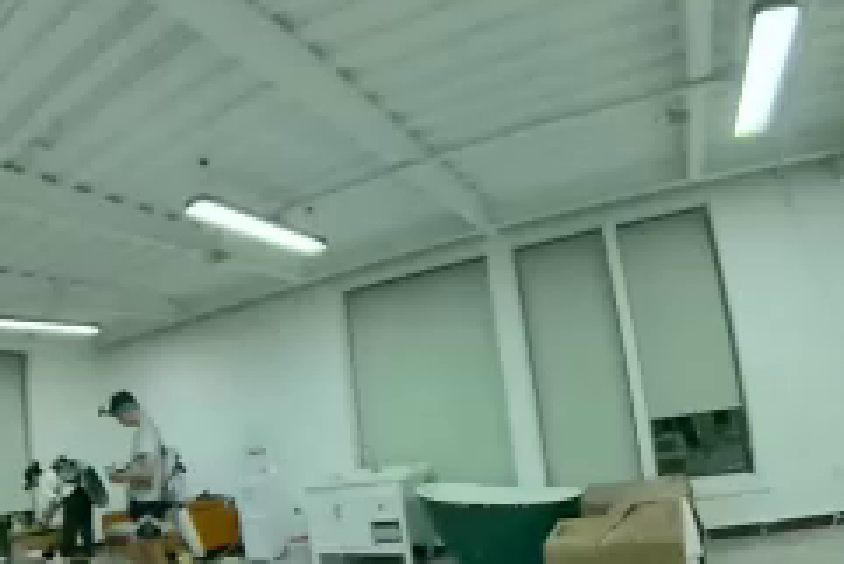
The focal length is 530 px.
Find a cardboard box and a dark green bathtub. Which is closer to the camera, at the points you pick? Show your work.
Cardboard box: at (625, 558), depth ≈ 253.1 cm
Dark green bathtub: at (537, 520), depth ≈ 356.2 cm
Comparison: 253.1 < 356.2
Closer to the camera: cardboard box
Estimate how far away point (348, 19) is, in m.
2.025
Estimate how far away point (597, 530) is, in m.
2.782
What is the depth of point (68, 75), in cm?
190.9
